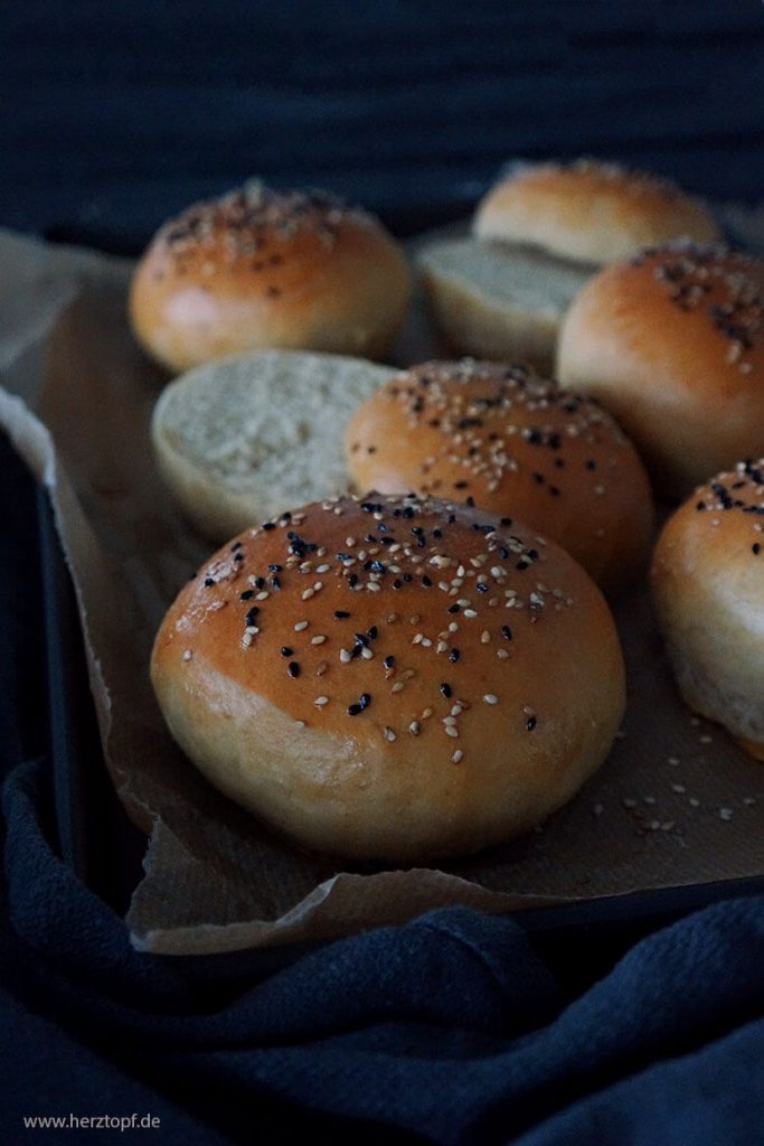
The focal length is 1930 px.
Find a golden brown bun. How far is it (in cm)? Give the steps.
Location: (392, 677)
Opposite edges: (151, 664), (622, 691)
Span in the image = √((622 - 151)² + (691 - 664)²) = 472 px
Actual span ≈ 9.8 cm
Distance from the camera = focal length · actual span / span in the image = 1930 · 9.8 / 472 = 40.1 cm
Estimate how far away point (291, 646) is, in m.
0.40
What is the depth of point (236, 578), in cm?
41.9
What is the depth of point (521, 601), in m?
0.41
